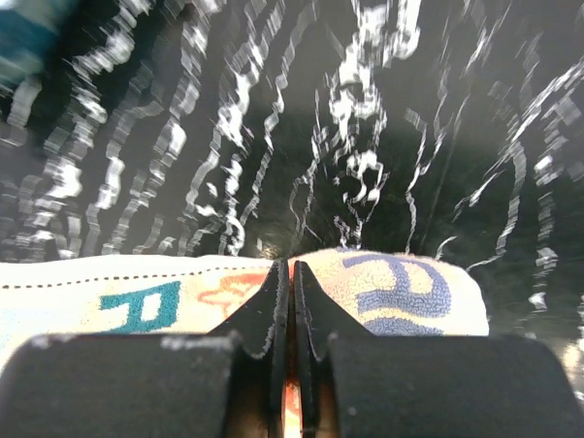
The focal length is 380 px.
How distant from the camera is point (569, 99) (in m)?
0.290

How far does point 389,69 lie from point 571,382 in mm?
281

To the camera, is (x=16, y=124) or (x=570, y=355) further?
(x=16, y=124)

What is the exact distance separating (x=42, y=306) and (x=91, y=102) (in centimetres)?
28.1

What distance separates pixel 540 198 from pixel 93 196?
1.323ft

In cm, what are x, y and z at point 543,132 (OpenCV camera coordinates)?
(19.7, -6.8, 29.2)

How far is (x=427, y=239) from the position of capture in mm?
305

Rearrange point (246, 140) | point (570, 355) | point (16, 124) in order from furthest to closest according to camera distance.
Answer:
point (16, 124) → point (246, 140) → point (570, 355)

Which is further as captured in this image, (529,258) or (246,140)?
(246,140)

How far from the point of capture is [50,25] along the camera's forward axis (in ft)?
1.291

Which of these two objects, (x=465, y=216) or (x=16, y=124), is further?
(x=16, y=124)

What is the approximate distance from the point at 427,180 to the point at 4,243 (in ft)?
1.417

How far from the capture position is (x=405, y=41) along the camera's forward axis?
32.5 centimetres

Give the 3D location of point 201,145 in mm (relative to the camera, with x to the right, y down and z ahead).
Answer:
(-86, -69, 360)

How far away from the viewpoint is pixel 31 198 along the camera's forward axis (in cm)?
40.1

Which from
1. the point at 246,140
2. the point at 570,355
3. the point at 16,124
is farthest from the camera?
the point at 16,124

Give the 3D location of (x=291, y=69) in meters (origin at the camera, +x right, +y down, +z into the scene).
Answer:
(0.000, -0.137, 0.346)

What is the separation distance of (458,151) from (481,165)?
21 millimetres

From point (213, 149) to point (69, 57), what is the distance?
0.205 meters

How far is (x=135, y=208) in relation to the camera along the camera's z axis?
1.215ft

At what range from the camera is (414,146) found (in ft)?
1.031

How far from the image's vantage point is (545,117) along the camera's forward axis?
29.3cm

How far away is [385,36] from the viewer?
0.329m
